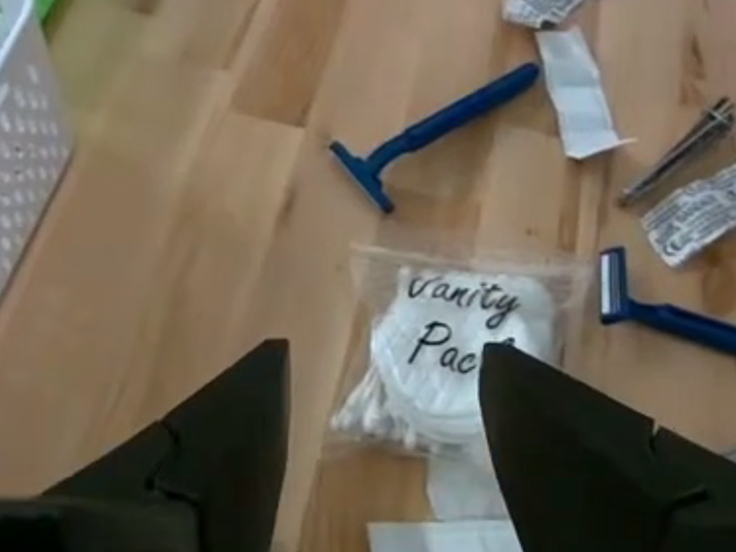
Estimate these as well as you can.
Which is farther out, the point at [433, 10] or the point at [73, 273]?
point at [433, 10]
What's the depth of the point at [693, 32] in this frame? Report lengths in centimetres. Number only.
35.2
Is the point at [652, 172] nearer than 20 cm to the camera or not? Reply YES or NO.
NO.
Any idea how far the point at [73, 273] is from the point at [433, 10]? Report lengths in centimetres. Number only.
22.4
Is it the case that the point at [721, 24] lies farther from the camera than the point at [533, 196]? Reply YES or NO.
YES.
